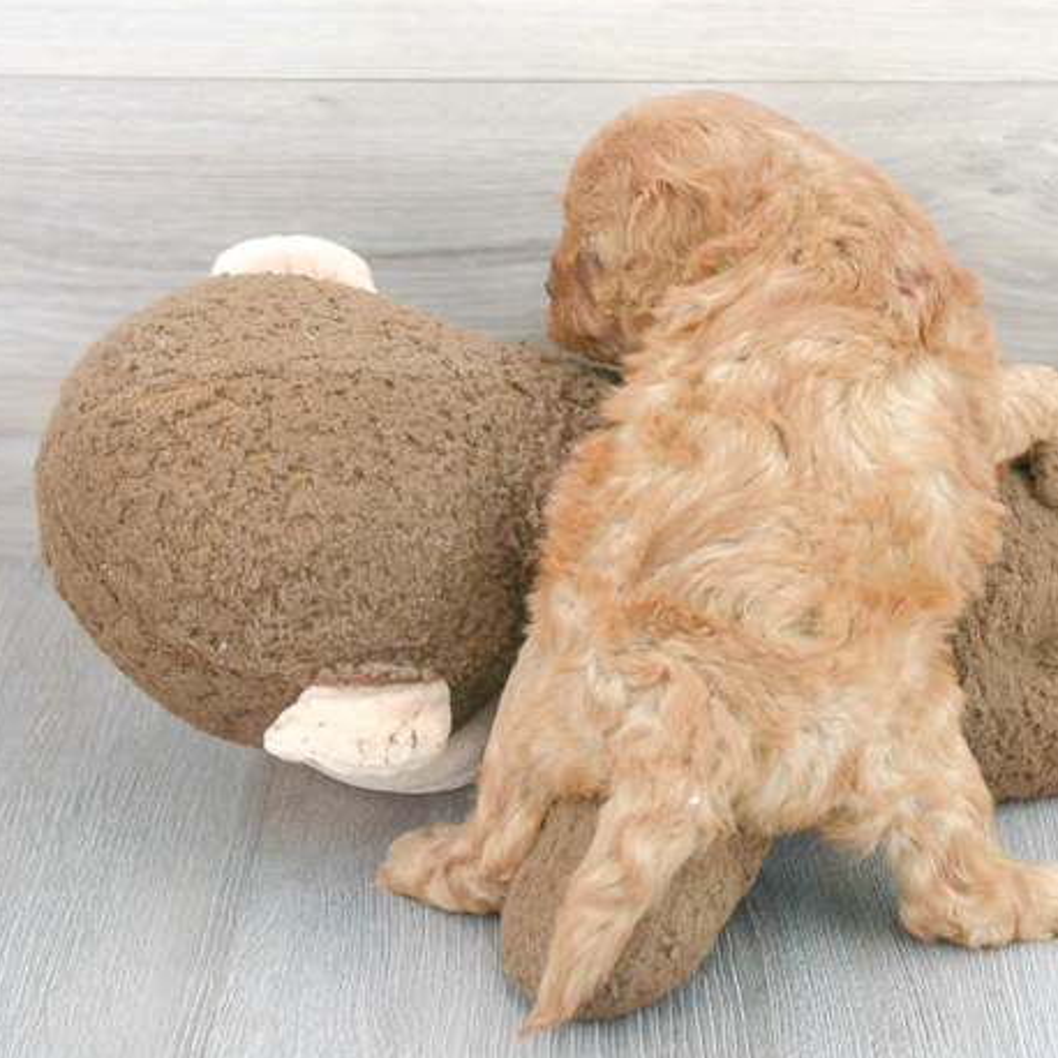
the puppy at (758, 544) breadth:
14.1 centimeters
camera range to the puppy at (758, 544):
65.7 centimeters
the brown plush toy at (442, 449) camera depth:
71.7 centimeters
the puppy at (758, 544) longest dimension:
29.7 centimeters
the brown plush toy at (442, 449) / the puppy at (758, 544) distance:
12.5 centimeters
